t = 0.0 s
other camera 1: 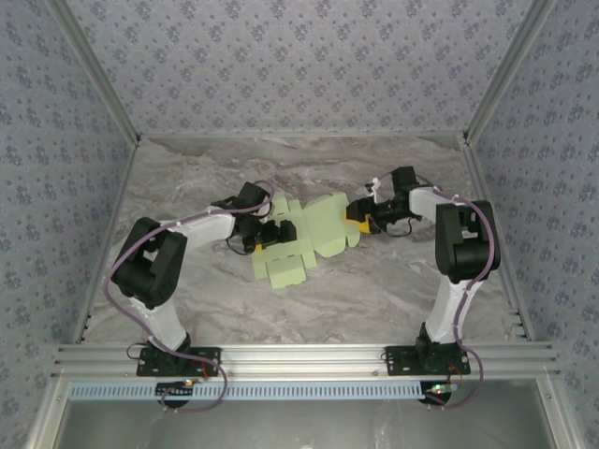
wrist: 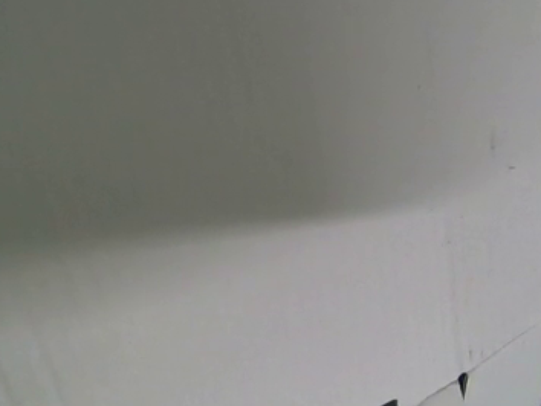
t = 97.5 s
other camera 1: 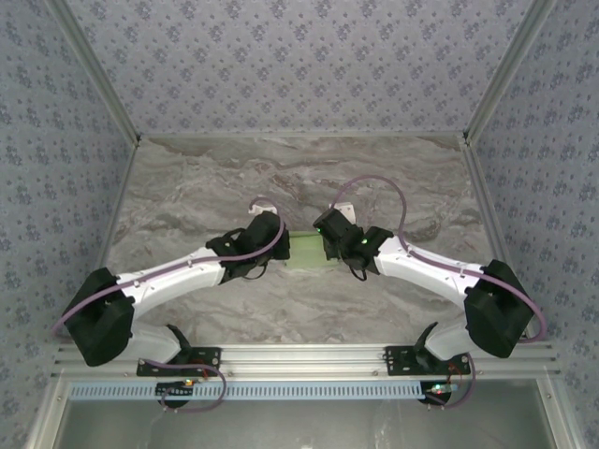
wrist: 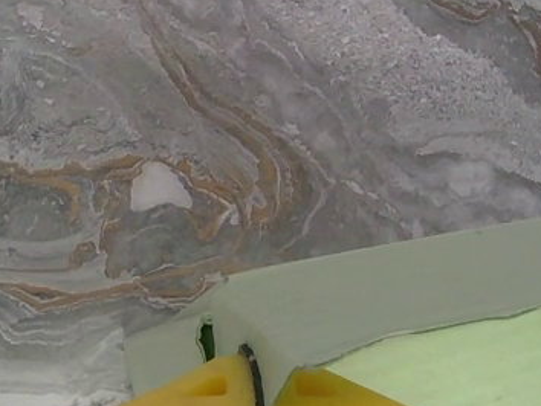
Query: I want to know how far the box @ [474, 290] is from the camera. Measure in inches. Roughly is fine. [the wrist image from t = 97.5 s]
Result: 4
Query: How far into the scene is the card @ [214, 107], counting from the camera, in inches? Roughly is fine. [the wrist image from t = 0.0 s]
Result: 4
